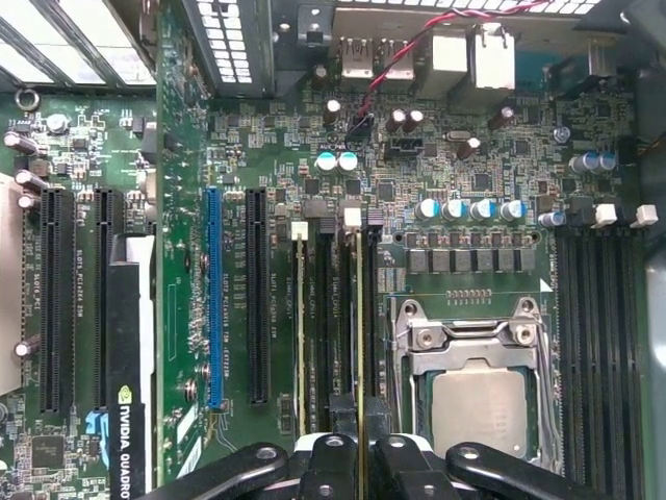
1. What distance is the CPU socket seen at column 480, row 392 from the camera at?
roughly 18.2 cm
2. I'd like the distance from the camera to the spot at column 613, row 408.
roughly 19.3 cm
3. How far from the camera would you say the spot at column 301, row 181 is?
roughly 18.5 cm
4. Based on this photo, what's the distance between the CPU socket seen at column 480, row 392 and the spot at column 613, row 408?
roughly 6.9 cm
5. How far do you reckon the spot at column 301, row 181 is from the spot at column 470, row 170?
roughly 8.0 cm
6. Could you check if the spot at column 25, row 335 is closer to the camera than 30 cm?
yes
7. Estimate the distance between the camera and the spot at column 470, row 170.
roughly 19.3 cm
